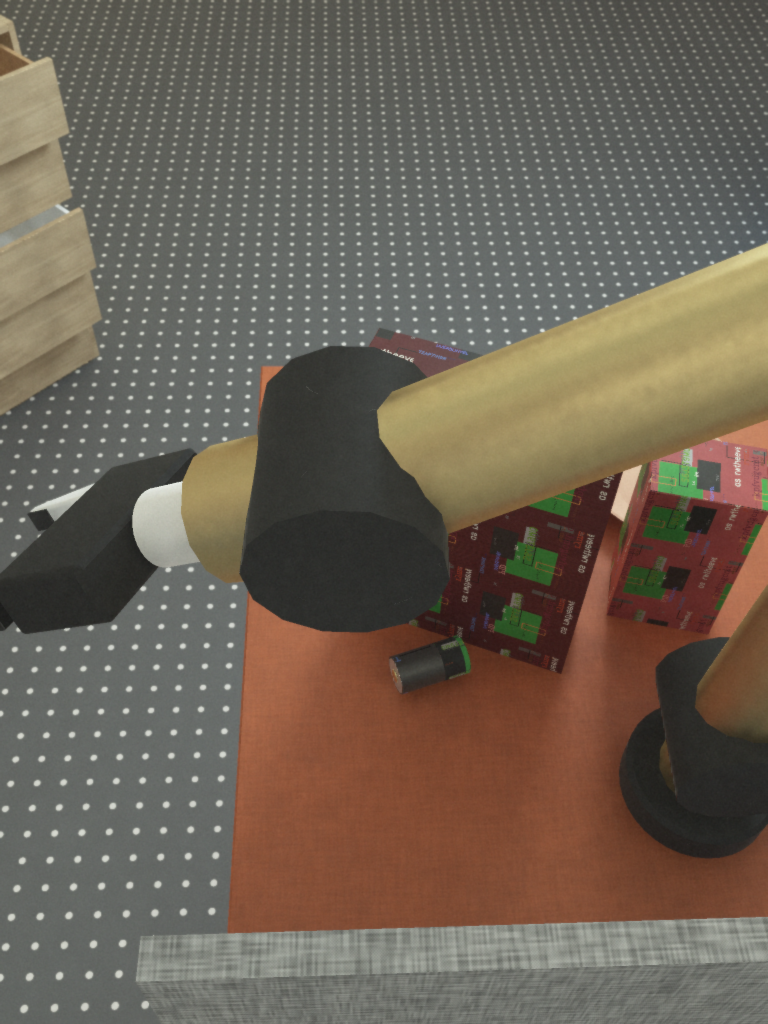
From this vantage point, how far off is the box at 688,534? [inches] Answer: The box at 688,534 lies at roughly 31.4 inches from the camera.
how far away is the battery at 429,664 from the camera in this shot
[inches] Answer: From the lens, the battery at 429,664 is about 32.7 inches away.
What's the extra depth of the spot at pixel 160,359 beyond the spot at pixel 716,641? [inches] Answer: Behind the spot at pixel 716,641, at a greater camera distance, sits the spot at pixel 160,359, by 65.0 inches.
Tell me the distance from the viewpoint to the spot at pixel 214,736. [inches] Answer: Measured from the camera, the spot at pixel 214,736 is 69.4 inches away.
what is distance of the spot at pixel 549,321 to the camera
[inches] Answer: The spot at pixel 549,321 lies at roughly 97.9 inches from the camera.
